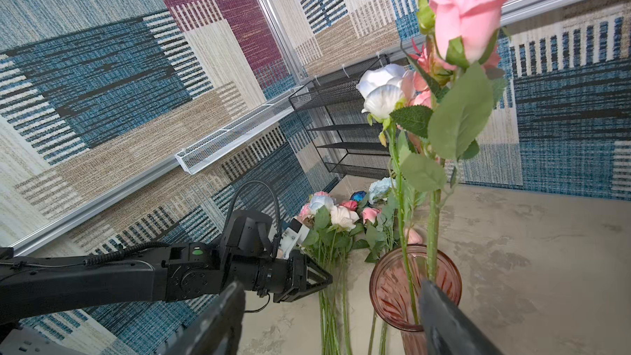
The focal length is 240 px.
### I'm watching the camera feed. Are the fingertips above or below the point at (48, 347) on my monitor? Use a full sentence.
In the image, the fingertips are above the point at (48, 347).

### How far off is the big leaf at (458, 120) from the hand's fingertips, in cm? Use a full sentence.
The gap between the jaw tips and the big leaf at (458, 120) is about 17.0 cm.

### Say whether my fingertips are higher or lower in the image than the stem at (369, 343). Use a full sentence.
The fingertips are higher in the image.

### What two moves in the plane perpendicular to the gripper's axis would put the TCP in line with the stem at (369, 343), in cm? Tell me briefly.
It's 6.8 cm right and 38.5 cm down.

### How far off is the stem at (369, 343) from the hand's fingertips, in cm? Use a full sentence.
The gap between the jaw tips and the stem at (369, 343) is about 43.5 cm.

